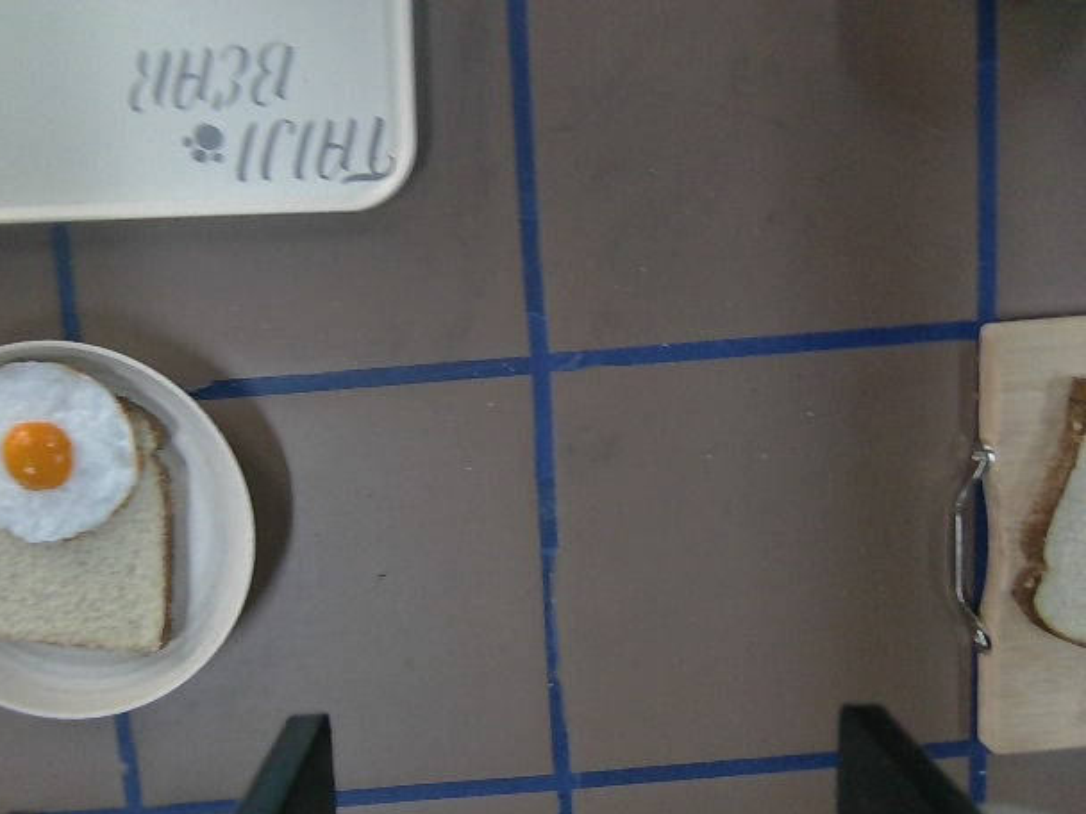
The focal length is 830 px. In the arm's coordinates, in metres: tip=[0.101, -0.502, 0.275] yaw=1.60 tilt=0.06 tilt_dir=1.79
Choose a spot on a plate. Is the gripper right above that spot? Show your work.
Plate: pixel (40, 679)
Going straight down, the gripper lands at: (512, 488)
Gap right in the picture: about -0.244 m
Gap up in the picture: about -0.089 m
Picture right, in the arm's axes = (cos(yaw), sin(yaw)) = (cos(1.60), sin(1.60)) = (-0.029, 1.000)
Picture up, in the arm's axes = (-sin(yaw), cos(yaw)) = (-1.000, -0.029)
Move = gap right * picture right + gap up * picture up = -0.244 * (-0.029, 1.000) + (-0.089) * (-1.000, -0.029) = (0.096, -0.241) m
New position = tip + move = (0.101, -0.502) + (0.096, -0.241) = (0.197, -0.743) m
Distance to move = sqrt(0.096^2 + (-0.241)^2) = 0.259 m
Lined up (within 0.02 m)? 0.259 >= 0.02, so no
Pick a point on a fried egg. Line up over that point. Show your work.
Fried egg: pixel (43, 438)
Going straight down, the gripper lands at: (512, 488)
Gap right in the picture: about -0.223 m
Gap up in the picture: about 0.036 m
Picture right, in the arm's axes = (cos(yaw), sin(yaw)) = (cos(1.60), sin(1.60)) = (-0.029, 1.000)
Picture up, in the arm's axes = (-sin(yaw), cos(yaw)) = (-1.000, -0.029)
Move = gap right * picture right + gap up * picture up = -0.223 * (-0.029, 1.000) + 0.036 * (-1.000, -0.029) = (-0.030, -0.224) m
New position = tip + move = (0.101, -0.502) + (-0.030, -0.224) = (0.071, -0.726) m
Distance to move = sqrt((-0.030)^2 + (-0.224)^2) = 0.226 m
Lined up before the move (within 0.02 m)? 0.226 >= 0.02, so no
